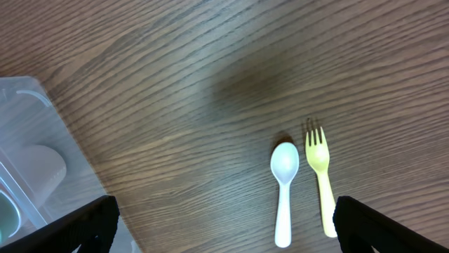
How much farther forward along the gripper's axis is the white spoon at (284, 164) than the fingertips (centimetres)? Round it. 15
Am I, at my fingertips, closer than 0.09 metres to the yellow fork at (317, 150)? no
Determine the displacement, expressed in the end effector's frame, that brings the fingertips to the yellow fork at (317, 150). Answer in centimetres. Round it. right: 11, down: 6, forward: 15
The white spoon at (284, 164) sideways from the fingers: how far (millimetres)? right: 70
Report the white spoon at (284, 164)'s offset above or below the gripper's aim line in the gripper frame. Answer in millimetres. down: 78
